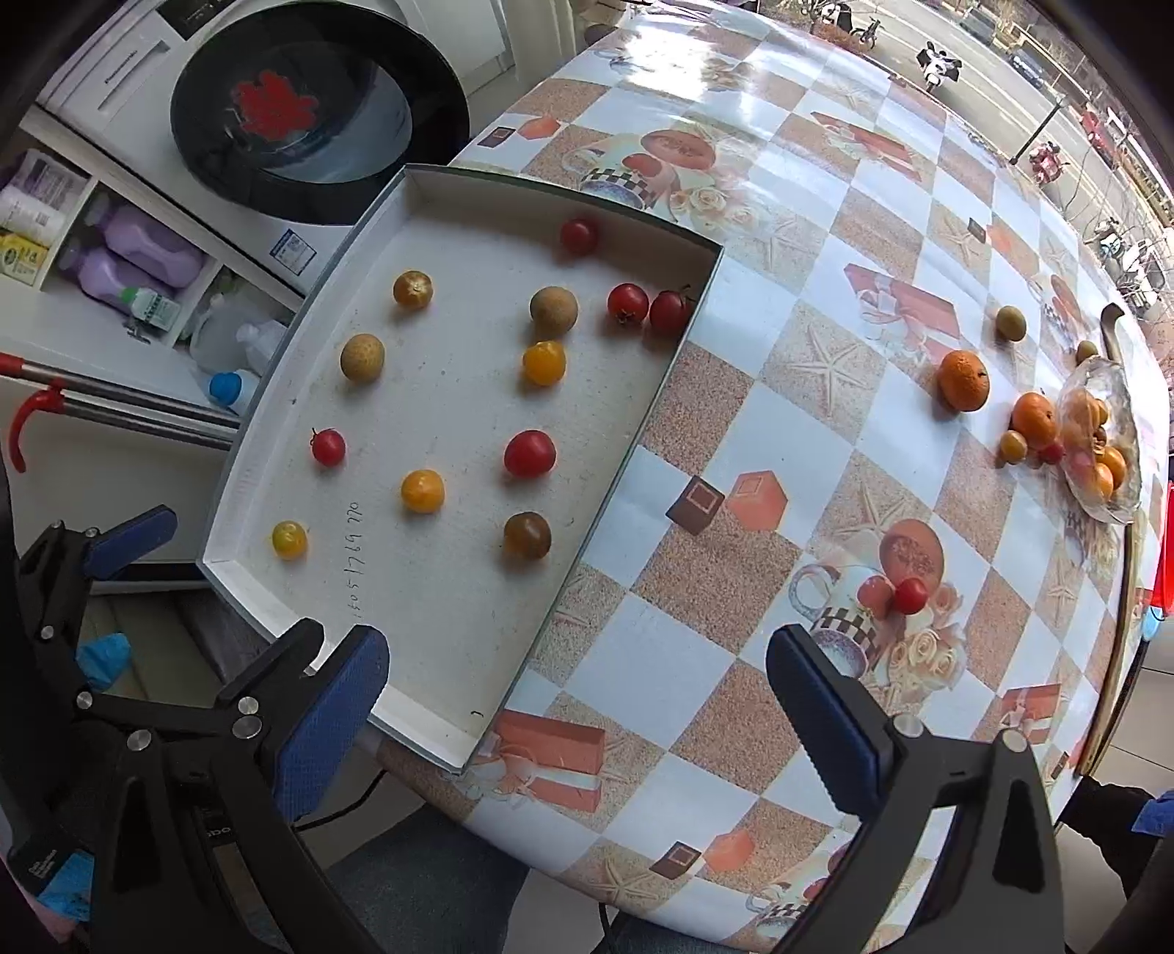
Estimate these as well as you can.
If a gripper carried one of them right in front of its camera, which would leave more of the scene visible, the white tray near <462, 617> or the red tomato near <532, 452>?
the red tomato
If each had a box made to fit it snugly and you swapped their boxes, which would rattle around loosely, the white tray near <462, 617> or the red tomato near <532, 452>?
the red tomato
